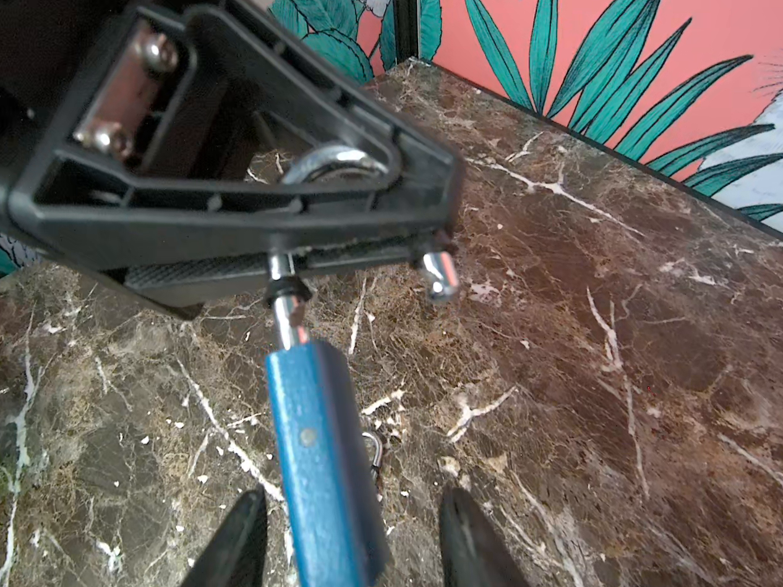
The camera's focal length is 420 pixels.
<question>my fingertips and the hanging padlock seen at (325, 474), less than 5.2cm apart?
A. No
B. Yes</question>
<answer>B.</answer>
